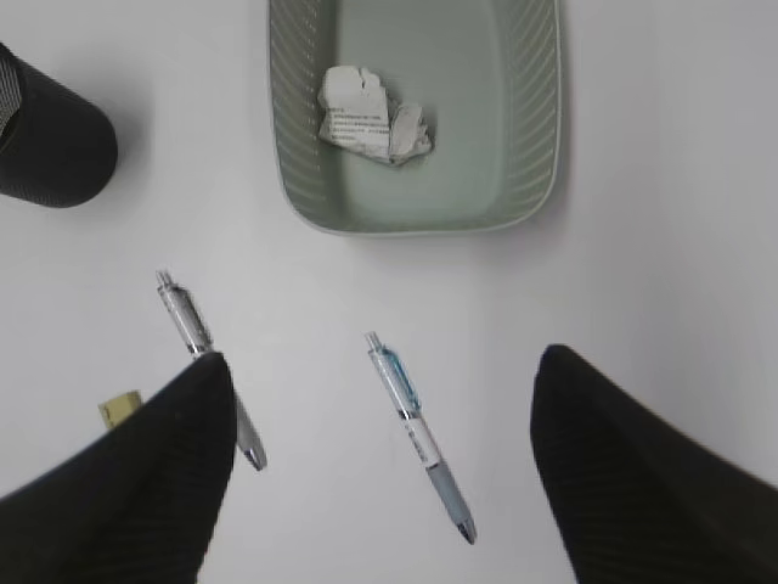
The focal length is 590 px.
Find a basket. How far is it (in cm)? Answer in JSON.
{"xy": [477, 61], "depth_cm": 39.7}
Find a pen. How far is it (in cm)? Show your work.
Location: (387, 364)
Edges: (372, 333), (474, 541)
Span in the image = √((474 − 372)² + (541 − 333)²) = 232 px
Actual span ≈ 14.7 cm
Depth = focal length × actual span ÷ span in the image = 590 × 14.7 ÷ 232 = 37.4 cm
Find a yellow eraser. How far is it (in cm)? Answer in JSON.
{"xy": [123, 404], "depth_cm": 38.8}
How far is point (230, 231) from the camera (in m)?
0.397
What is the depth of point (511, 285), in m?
0.388
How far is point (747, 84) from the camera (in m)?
0.386
